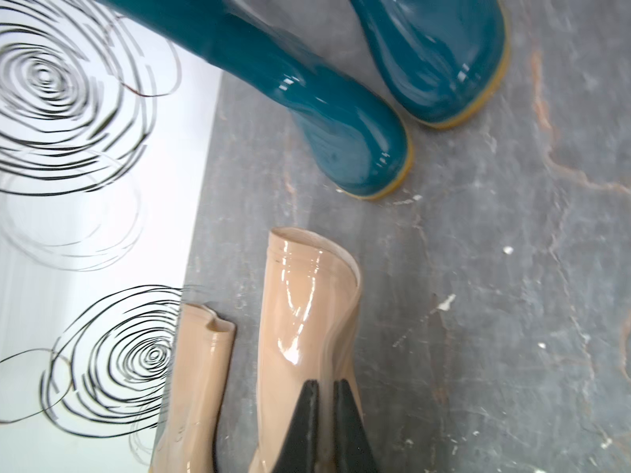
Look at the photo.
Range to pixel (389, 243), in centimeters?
Looks like 24.1 centimeters.
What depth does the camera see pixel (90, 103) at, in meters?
Somewhere near 0.466 meters.
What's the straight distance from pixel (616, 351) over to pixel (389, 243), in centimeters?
Best guess: 15.1 centimeters.
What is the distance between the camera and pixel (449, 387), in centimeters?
Maybe 19.1 centimeters.
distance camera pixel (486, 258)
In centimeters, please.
Somewhere near 18.4 centimeters.
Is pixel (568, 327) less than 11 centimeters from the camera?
No.
